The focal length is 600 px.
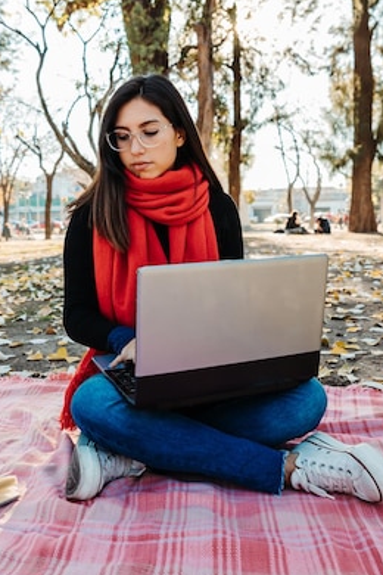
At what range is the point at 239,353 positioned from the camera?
6.23 ft

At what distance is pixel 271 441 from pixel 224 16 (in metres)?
16.1

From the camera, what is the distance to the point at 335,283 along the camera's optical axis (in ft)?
22.3

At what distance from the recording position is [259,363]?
1973 mm

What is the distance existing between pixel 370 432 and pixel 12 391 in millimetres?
1848

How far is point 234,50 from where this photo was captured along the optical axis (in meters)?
17.8

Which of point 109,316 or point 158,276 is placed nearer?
point 158,276

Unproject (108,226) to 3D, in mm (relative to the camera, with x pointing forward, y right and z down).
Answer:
(2277, -319, -234)

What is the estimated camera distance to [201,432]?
195 centimetres

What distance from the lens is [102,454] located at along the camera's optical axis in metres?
2.09

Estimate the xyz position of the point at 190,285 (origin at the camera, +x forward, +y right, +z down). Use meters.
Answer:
(1.73, 0.00, -0.01)

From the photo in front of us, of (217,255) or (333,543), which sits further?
(217,255)

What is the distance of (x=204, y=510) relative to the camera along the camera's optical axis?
1.88 m

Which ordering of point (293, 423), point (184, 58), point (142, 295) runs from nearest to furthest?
1. point (142, 295)
2. point (293, 423)
3. point (184, 58)

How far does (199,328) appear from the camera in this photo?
1785 mm

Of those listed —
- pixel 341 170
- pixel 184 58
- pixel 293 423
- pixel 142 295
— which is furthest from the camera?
pixel 341 170

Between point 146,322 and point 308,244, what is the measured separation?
37.7 ft

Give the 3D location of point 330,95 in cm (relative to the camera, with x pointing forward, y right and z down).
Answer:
(1642, 378, -524)

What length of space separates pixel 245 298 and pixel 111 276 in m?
0.65

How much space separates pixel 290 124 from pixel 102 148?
2862cm

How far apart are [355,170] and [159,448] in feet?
45.7

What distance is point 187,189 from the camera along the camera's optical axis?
2.37m
